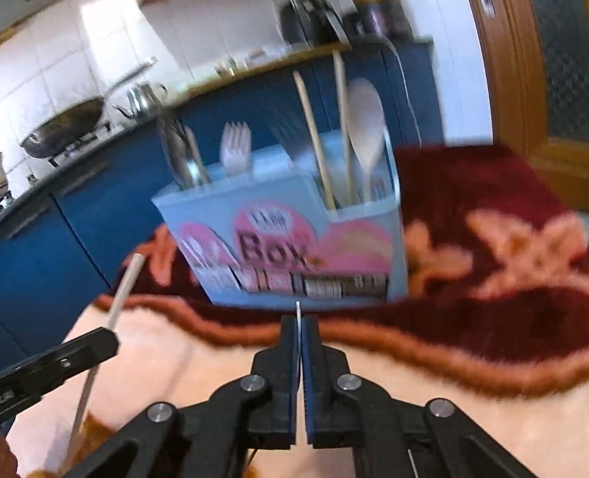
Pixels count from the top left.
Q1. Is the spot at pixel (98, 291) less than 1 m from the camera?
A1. Yes.

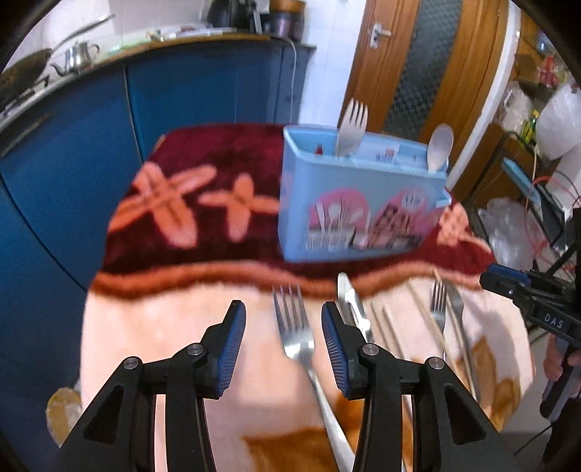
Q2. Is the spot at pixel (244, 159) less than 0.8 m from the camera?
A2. Yes.

